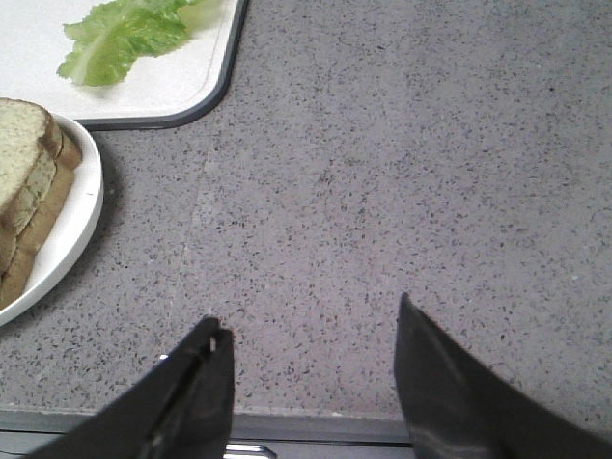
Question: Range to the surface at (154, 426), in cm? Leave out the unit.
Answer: 7.0

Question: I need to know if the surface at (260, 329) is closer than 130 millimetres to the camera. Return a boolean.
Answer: False

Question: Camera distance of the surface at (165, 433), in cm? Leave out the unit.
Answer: 7.1

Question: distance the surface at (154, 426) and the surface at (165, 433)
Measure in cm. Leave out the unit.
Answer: 0.2

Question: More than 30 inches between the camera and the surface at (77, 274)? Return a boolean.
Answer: False

